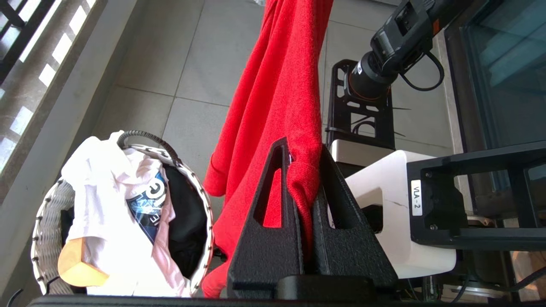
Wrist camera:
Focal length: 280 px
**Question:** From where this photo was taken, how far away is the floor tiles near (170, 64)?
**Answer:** 115.0 centimeters

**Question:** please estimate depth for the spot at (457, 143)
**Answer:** 125.6 centimeters

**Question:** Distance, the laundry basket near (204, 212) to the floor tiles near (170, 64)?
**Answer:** 77.2 centimeters

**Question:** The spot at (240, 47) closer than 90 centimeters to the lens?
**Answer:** no

